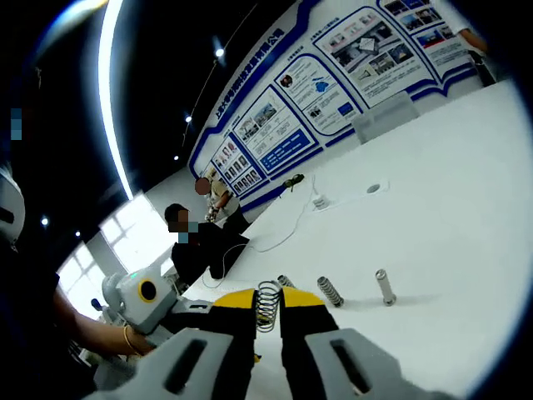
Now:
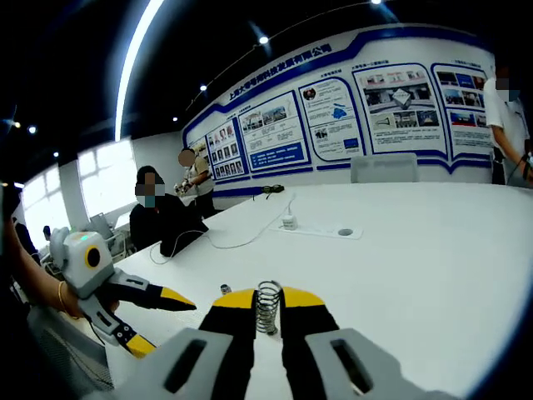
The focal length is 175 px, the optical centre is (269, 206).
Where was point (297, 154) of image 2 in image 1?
[302, 140]
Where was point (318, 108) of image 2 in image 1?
[301, 90]
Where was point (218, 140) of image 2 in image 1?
[225, 159]
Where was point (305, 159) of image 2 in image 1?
[311, 142]
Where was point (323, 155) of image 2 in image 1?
[326, 131]
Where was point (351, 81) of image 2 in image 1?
[317, 51]
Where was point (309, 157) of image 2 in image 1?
[314, 139]
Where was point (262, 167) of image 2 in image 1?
[276, 166]
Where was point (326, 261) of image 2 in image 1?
[365, 221]
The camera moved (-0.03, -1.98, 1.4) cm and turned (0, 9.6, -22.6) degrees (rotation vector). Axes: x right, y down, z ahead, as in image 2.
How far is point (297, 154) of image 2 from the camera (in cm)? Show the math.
In image 1: (302, 140)
Lens distortion: small
Corrected for the turn = (302, 140) rotated by (0, -9.6, 22.6) degrees = (295, 154)
Disparity in x = 295 - 297 = -2 px, too small to triangulate
Estimated depth ≈ 237.9 cm
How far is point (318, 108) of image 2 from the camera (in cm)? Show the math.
In image 1: (301, 90)
Lens distortion: too large to triangulate
Estimated depth ≈ 191.3 cm
